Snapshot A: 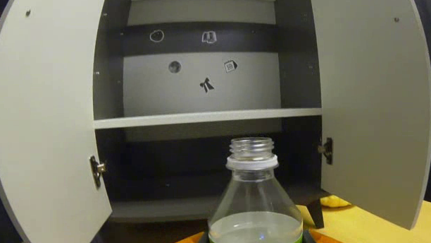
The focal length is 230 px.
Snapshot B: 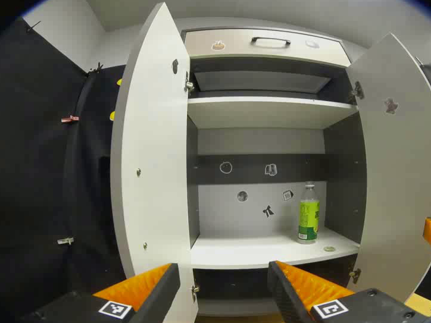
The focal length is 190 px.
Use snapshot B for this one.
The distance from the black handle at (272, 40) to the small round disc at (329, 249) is 71.1 cm.
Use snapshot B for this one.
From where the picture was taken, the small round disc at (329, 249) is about 40.5 cm away.
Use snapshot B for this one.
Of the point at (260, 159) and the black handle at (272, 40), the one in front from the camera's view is the black handle at (272, 40).
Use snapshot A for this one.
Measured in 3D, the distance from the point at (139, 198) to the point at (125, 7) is 61.5 cm.
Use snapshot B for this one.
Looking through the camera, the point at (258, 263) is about 38.1 cm away.
